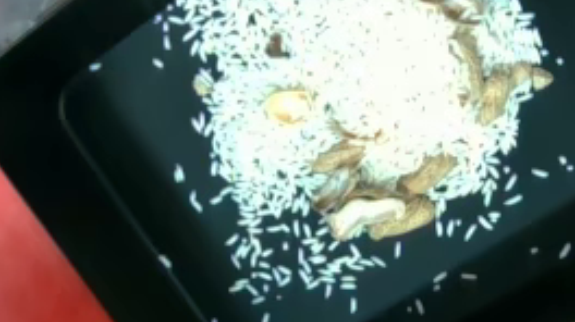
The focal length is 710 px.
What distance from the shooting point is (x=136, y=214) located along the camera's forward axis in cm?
30.2

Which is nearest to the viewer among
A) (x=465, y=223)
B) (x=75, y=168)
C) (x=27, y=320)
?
(x=465, y=223)

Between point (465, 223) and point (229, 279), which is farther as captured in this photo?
point (229, 279)

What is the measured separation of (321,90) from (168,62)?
0.203 feet

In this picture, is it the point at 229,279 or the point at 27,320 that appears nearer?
the point at 229,279

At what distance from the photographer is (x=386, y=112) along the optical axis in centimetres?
26.8

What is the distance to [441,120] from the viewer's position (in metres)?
0.264

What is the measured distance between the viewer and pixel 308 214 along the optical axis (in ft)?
0.934

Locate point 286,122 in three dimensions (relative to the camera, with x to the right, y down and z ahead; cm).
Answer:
(0.1, -1.4, 28.0)

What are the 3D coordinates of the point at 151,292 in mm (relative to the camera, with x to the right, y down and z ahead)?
(-55, 54, 293)

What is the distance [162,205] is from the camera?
0.980 ft

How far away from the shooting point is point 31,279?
319 millimetres

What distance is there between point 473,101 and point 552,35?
1.44 inches

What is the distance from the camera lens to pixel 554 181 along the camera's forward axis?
261mm

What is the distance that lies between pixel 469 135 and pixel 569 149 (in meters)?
0.038

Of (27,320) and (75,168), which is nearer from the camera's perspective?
(75,168)

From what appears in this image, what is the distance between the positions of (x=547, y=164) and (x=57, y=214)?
0.612 feet

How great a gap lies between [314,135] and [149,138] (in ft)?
0.225

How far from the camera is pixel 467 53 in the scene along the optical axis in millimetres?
258

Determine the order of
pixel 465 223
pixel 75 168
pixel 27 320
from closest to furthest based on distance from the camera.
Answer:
pixel 465 223 < pixel 75 168 < pixel 27 320

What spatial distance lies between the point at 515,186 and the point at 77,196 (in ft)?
0.563

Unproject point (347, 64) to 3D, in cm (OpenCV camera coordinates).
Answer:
(2.3, -3.6, 27.0)

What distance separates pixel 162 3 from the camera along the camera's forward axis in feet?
0.933
